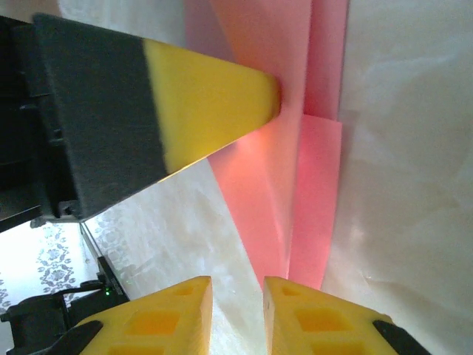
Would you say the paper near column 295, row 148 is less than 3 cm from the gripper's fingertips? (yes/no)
No
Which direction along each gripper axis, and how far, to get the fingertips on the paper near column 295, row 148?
Right 2.2 cm, up 3.6 cm and forward 3.4 cm
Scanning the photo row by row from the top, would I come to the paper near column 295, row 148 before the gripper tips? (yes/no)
Yes
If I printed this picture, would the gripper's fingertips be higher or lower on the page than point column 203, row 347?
Higher
